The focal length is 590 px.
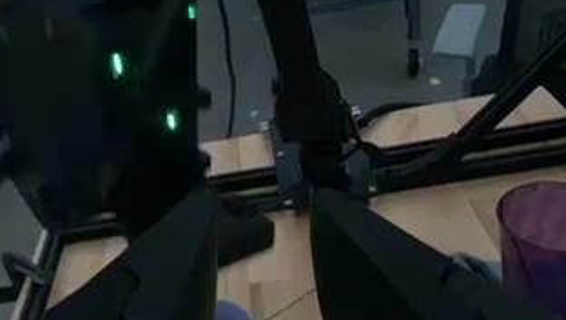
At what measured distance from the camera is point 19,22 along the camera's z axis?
23.5cm

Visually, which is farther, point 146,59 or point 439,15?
point 439,15

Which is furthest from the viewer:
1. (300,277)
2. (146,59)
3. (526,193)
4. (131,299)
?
(300,277)

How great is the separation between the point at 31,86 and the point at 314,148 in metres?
0.54

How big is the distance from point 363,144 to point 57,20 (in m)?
0.61

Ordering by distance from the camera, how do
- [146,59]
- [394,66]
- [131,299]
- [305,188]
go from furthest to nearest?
1. [394,66]
2. [305,188]
3. [146,59]
4. [131,299]

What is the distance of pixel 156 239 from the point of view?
0.08m

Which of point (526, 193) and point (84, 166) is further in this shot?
point (526, 193)

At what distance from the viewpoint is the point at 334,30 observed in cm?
324.5

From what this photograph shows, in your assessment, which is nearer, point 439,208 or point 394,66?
point 439,208

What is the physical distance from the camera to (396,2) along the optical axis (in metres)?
3.41

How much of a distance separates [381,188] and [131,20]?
1.891 feet

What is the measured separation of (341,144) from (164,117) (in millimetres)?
471

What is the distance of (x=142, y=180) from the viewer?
0.33 m

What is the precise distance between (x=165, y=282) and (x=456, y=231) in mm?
694

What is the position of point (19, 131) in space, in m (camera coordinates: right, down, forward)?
(-0.122, -0.013, 0.259)

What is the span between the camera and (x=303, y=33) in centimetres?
60.5

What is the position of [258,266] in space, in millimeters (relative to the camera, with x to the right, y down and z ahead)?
(-31, 125, 711)

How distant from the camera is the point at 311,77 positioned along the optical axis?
65.3 cm

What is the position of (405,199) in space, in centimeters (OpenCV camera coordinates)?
(15.4, 4.9, 77.9)

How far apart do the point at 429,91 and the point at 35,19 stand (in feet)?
8.12

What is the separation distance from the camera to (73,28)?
231 millimetres

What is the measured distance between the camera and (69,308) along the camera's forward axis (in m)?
0.06
